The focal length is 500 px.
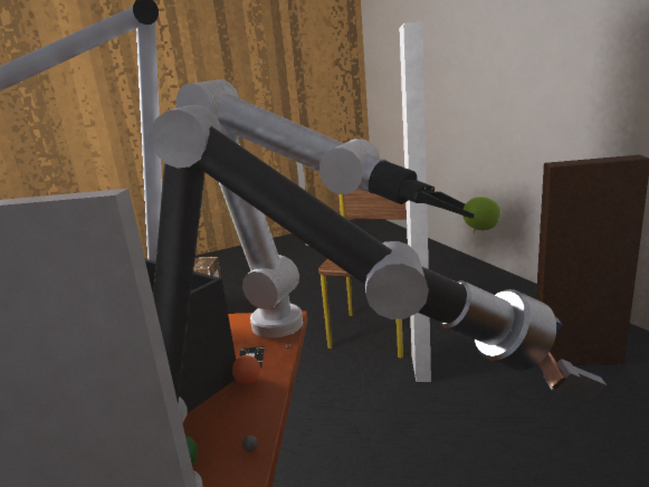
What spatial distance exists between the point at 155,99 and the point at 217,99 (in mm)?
165

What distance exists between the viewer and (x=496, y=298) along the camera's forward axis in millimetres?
528

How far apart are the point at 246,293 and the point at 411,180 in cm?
45.0

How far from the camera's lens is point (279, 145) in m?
1.023

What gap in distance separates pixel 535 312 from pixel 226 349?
2.020 ft

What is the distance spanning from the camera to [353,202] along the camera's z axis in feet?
9.126

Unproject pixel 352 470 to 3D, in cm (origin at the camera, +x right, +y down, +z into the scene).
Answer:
(10.2, 85.0, 186.8)

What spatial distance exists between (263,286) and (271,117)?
0.365m

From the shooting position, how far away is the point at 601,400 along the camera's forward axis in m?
2.154

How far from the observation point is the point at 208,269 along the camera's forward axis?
2656 millimetres

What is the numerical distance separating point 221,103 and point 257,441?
0.662 metres

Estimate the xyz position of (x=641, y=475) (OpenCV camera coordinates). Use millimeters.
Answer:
(1071, 787, 1779)

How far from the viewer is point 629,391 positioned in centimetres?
219.6

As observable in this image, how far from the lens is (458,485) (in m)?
1.778

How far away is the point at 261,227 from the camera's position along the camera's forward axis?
1101mm

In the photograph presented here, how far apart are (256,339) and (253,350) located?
0.050 metres

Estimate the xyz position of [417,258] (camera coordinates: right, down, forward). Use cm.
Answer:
(9.2, 1.5, 50.8)

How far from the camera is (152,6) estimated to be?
1017 mm
